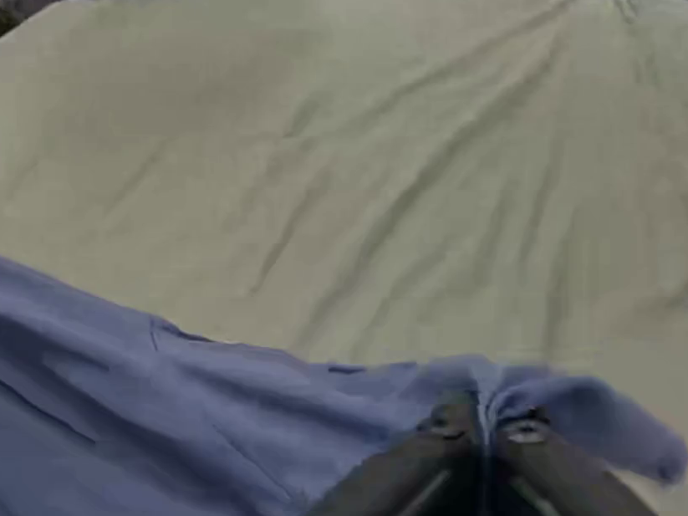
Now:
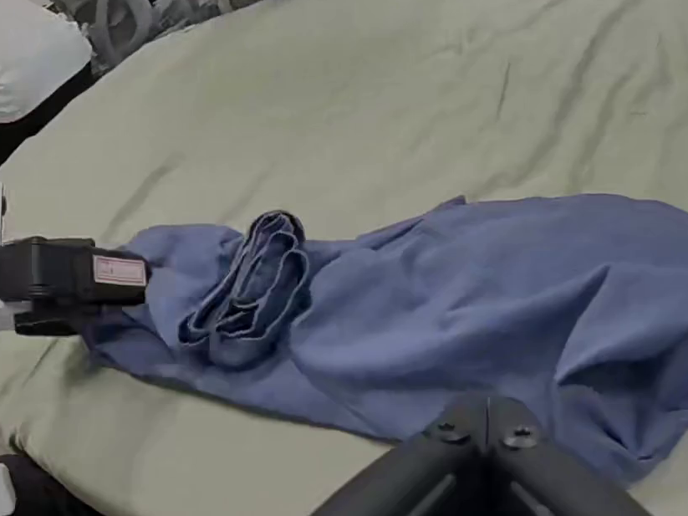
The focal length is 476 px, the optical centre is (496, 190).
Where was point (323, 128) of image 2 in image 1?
[99, 245]
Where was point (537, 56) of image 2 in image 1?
[345, 193]
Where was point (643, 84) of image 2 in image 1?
[443, 287]
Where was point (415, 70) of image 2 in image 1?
[215, 175]
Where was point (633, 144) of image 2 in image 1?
hidden
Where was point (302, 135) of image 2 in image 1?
[79, 248]
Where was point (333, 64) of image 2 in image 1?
[154, 129]
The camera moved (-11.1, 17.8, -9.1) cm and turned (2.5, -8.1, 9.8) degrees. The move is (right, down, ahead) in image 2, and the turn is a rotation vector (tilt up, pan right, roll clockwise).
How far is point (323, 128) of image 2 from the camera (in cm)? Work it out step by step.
Same point in image 1: (99, 245)
Lens distortion: too large to triangulate
Depth by eye ≈ 45.1 cm
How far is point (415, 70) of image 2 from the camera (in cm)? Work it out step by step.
Same point in image 1: (215, 175)
Lens distortion: too large to triangulate
Depth by eye ≈ 51.8 cm
